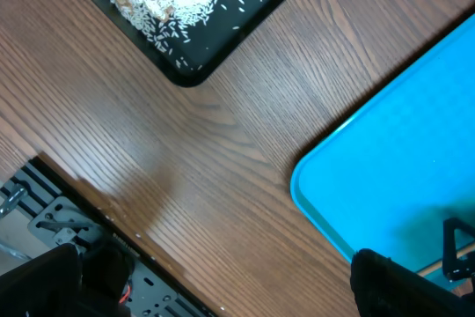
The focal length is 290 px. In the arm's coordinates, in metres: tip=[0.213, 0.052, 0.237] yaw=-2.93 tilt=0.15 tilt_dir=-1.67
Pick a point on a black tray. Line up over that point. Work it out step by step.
Black tray: pixel (193, 34)
Spot straight below the gripper: (208, 121)
Gap right in the picture ≈ -0.016 m
Gap up in the picture ≈ 0.093 m
Picture right, in the arm's axes = (cos(yaw), sin(yaw)) = (cos(-2.93), sin(-2.93)) = (-0.978, -0.210)
Picture up, in the arm's axes = (-sin(yaw), cos(yaw)) = (0.210, -0.978)
Move = gap right · picture right + gap up · picture up = -0.016 · (-0.978, -0.210) + 0.093 · (0.210, -0.978) = (0.035, -0.088) m
Goal = tip + move = (0.213, 0.052) + (0.035, -0.088) = (0.248, -0.036) m
Length of the move = √(0.035² + (-0.088)²) = 0.095 m
Lined up before moving (within 0.02 m)? 0.095 ≥ 0.02, so no
